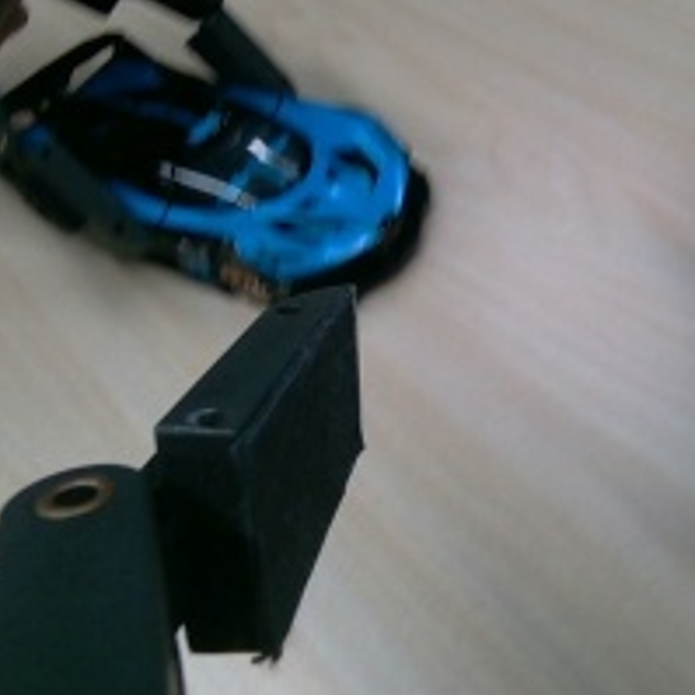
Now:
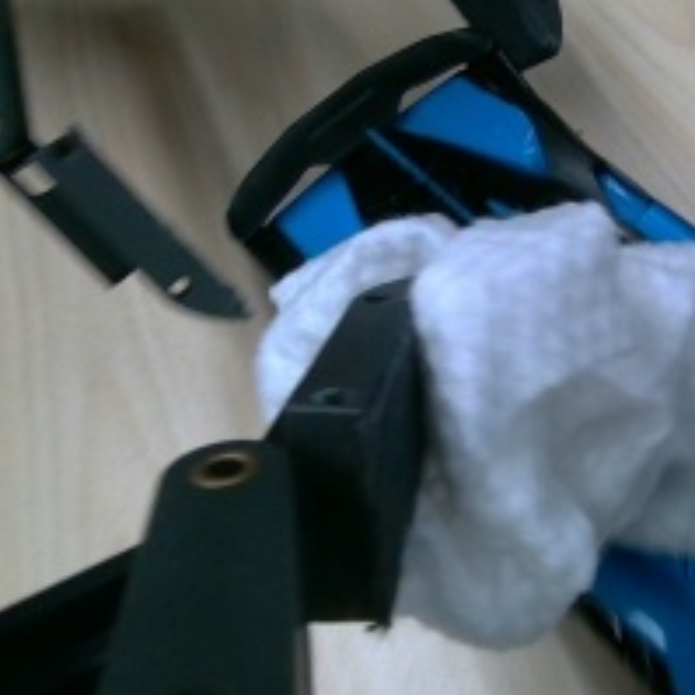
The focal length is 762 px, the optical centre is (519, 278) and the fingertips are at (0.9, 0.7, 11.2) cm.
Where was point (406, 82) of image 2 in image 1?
[73, 54]
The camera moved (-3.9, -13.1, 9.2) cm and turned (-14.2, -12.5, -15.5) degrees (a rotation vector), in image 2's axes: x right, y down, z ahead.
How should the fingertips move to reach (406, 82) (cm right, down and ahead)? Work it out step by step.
Same point in image 1: (73, 54)
Lens distortion: small
Corrected for the turn = (73, 54) rotated by (14.2, 12.5, 15.5) degrees = (333, -236)
Shift in y = -236 − 82 = -318 px
Pixels from centre = -236 − 278 = -514 px
Depth = (focal length × move down − pixels from centre × move ahead) / shift = (762 × (-13.1) − (-514) × 9.2) / (-318) = (-9982.2 − (-4728.8)) / (-318) = -5253.4 / (-318) = 16.5 cm
Right of the camera = (x − centre x) × depth / focal length = (406 − 519) × 16.5 / 762 = -2.4 cm
Down from the camera = (y − centre y) × depth / focal length = (82 − 278) × 16.5 / 762 = -4.2 cm
Offset = (right, down, depth) − fingertips = (-2.4, -4.2, 16.5) − (0.9, 0.7, 11.2) = (-3.3, -4.9, 5.3) cm
Between the fingers? no
